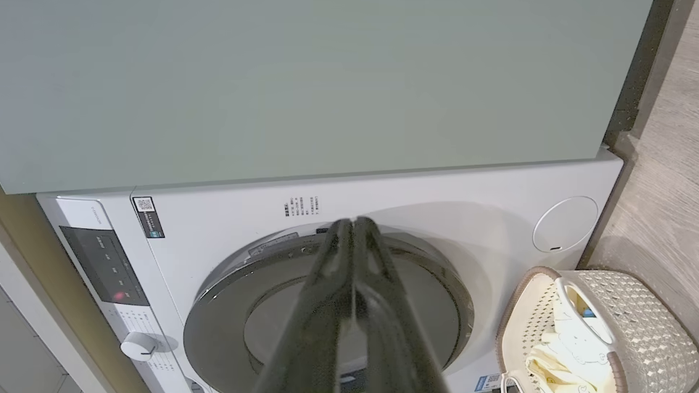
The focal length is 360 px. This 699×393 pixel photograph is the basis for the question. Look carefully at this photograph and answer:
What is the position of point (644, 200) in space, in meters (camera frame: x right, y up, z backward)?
(0.441, -0.007, -0.509)

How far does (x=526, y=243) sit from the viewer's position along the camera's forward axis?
57.0 cm

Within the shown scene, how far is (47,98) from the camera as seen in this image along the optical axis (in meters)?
0.364

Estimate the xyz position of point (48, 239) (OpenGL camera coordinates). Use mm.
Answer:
(-417, -60, -488)

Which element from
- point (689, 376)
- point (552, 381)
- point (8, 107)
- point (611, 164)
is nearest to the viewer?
point (8, 107)

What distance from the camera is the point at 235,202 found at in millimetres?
461

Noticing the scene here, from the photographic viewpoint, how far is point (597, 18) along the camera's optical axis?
391 millimetres

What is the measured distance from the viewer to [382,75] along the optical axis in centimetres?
39.8

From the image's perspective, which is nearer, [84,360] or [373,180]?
[373,180]

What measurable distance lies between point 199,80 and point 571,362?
2.173ft

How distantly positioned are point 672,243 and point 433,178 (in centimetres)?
34.6

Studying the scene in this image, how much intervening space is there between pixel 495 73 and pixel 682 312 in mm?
415

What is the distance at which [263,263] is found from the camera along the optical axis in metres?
0.480

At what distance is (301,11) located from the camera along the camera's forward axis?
353 mm

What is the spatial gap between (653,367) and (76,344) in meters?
0.793

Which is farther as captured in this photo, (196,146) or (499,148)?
(499,148)

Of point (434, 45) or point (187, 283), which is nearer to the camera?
point (434, 45)

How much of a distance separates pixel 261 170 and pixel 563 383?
58.6 cm

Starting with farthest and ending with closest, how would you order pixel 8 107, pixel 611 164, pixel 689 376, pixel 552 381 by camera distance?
pixel 552 381
pixel 611 164
pixel 689 376
pixel 8 107

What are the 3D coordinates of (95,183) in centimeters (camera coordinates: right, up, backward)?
(-30.3, 1.6, -42.1)

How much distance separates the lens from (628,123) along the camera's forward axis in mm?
514

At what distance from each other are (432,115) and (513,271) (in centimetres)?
33.6

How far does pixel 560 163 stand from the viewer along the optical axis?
19.74 inches
